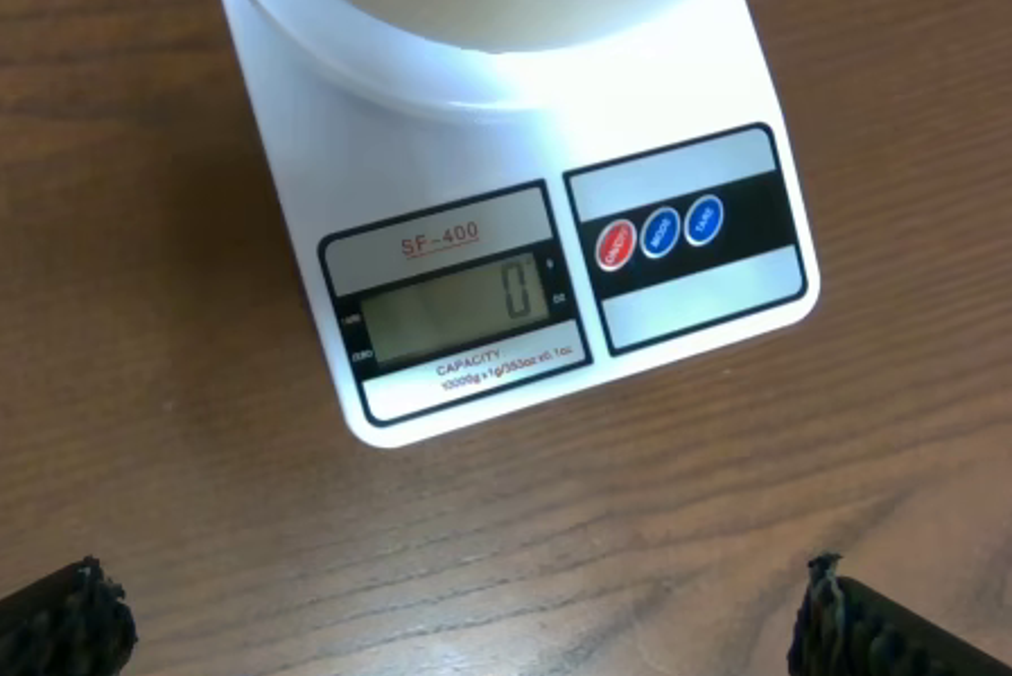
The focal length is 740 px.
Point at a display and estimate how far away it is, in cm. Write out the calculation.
Location: (484, 301)
Edges: (370, 333), (540, 285)
Size in pixels = sqrt((540 - 370)**2 + (333 - 285)**2) = 177 px
Actual size ~ 5.0 cm
Depth = focal length * actual size / size in pixels = 740 * 5.0 / 177 = 20.9 cm
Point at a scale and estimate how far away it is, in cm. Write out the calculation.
Location: (543, 197)
Edges: (283, 205), (765, 66)
Size in pixels = sqrt((765 - 283)**2 + (205 - 66)**2) = 502 px
Actual size ~ 15.0 cm
Depth = focal length * actual size / size in pixels = 740 * 15.0 / 502 = 22.1 cm
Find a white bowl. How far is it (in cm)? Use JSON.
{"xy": [489, 7], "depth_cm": 14.0}
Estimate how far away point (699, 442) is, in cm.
23.2
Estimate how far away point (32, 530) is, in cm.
20.7
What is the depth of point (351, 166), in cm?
20.4
